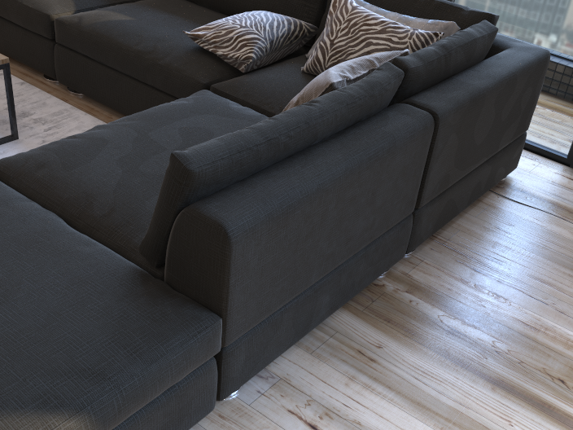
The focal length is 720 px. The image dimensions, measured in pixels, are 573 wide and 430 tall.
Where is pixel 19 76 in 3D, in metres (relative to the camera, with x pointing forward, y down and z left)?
(3.60, -0.67, 1.30)

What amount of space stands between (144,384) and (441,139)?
1.30 meters

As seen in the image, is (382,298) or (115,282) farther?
(382,298)

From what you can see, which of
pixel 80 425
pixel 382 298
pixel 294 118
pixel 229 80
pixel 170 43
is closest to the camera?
pixel 80 425

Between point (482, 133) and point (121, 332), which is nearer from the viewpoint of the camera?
point (121, 332)

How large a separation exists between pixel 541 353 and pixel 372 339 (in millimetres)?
540

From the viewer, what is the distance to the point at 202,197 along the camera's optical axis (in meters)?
1.72

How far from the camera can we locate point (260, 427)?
187 centimetres

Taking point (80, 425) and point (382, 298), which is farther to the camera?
point (382, 298)

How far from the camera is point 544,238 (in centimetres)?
282

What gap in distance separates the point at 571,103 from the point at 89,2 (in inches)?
91.6

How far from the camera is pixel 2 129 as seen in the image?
3107 mm

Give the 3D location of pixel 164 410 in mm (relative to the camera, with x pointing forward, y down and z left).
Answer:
(1656, 453, 283)

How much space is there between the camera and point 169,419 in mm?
1693

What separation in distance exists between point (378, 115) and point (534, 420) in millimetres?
1000

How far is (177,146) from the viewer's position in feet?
7.66

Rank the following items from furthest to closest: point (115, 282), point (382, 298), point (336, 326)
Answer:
point (382, 298), point (336, 326), point (115, 282)

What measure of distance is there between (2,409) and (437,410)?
45.4 inches

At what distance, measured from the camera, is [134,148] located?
230 centimetres

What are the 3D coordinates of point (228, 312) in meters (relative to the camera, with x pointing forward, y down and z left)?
(1.73, 0.23, 0.14)

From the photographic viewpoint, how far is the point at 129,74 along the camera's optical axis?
124 inches

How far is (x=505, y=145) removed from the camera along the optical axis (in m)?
2.96

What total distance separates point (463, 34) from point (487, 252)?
80cm
